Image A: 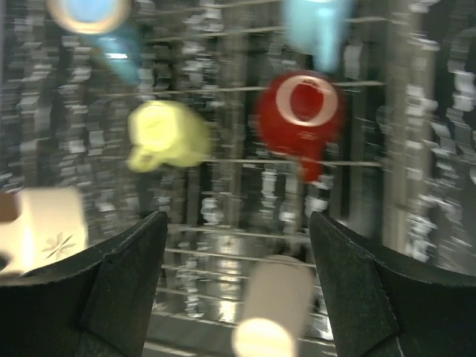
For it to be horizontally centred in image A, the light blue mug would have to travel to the left.
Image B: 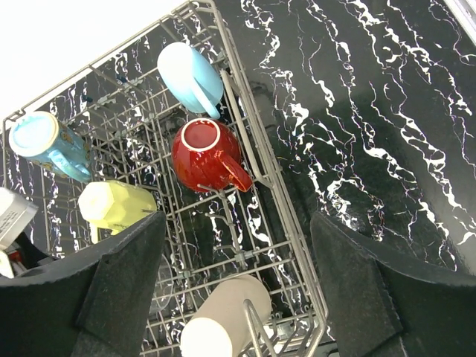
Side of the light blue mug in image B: left.
